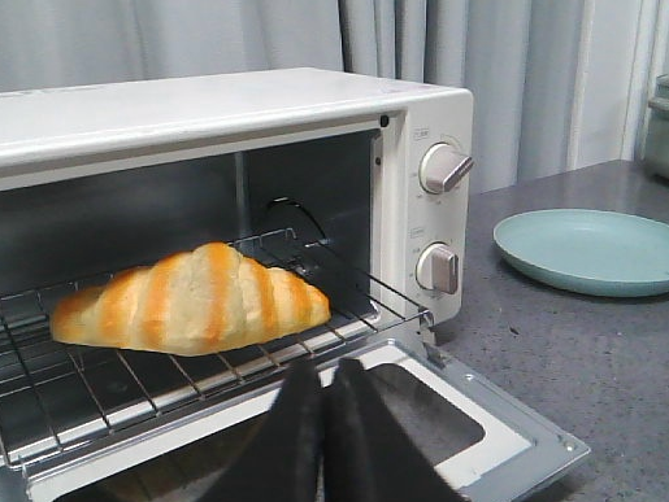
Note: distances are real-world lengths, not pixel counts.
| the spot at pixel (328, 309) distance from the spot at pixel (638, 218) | 445 mm |
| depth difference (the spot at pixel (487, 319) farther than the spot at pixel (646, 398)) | 107 mm |
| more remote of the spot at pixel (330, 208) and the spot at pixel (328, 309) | the spot at pixel (330, 208) |
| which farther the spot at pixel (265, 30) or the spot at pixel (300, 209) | the spot at pixel (265, 30) |
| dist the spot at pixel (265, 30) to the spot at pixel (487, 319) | 362 mm |
